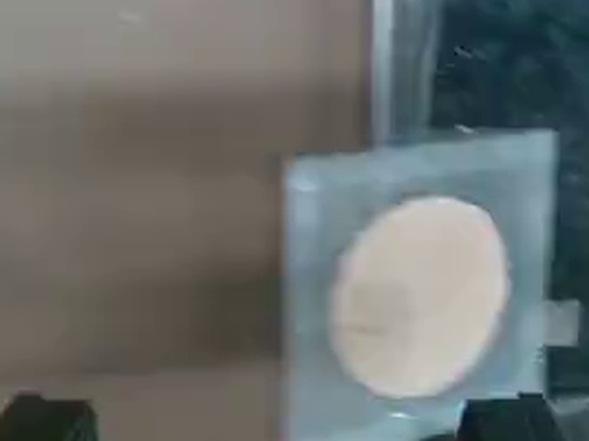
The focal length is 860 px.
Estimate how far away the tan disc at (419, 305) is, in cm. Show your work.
Real span ≈ 8.3 cm
Edge pixels: (419, 199), (419, 398)
Span in the image = 398 - 199 = 199 px
Depth = focal length * real span / span in the image = 860 * 8.3 / 199 = 35.9 cm
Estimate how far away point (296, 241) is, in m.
0.308
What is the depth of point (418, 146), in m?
0.328
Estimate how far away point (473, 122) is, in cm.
34.9
